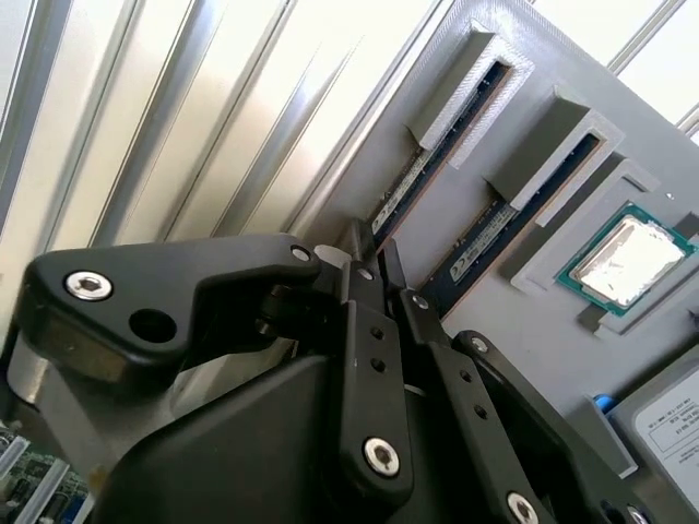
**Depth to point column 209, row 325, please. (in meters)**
The depth is 0.096 meters.

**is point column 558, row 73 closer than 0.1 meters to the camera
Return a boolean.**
False

